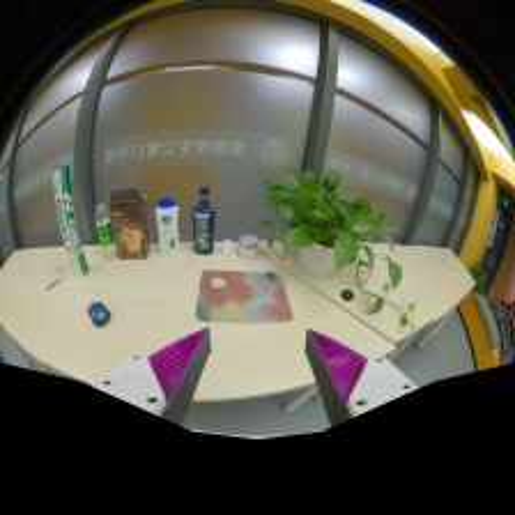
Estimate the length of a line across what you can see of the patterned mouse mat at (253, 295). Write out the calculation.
Real size ≈ 25.4 cm
Edge pixels: (198, 295), (286, 295)
Size in pixels = 286 − 198 = 88 px
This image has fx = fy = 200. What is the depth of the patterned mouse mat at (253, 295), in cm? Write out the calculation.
Distance = focal length × real size / size in pixels = 200 × 25.4 / 88 = 57.7 cm
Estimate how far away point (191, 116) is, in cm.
58.6
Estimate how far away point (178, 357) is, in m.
0.108
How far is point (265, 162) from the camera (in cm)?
75.8
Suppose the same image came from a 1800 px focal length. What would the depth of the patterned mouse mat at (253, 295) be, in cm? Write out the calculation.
Distance = focal length × real size / size in pixels = 1800 × 25.4 / 88 = 519.5 cm
